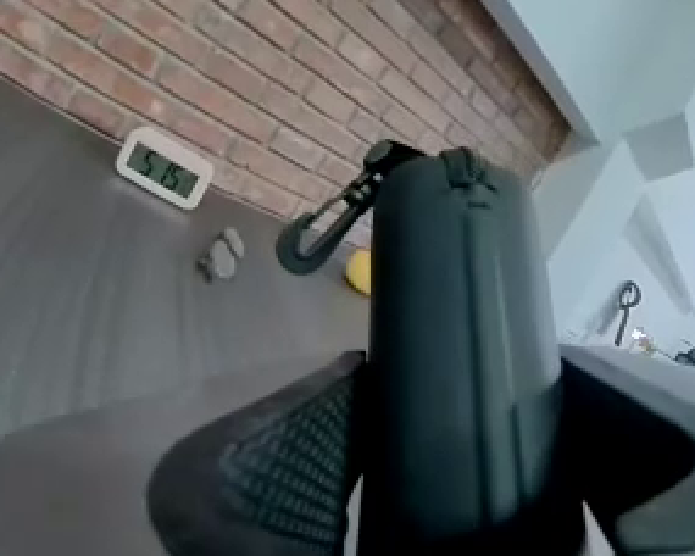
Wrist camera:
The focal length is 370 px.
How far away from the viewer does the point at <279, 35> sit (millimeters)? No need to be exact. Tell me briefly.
About 599 mm from the camera.

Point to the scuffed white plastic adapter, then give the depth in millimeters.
There isn't a scuffed white plastic adapter in this view.

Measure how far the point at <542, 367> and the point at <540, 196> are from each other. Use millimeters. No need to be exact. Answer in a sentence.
The distance is about 1202 mm.

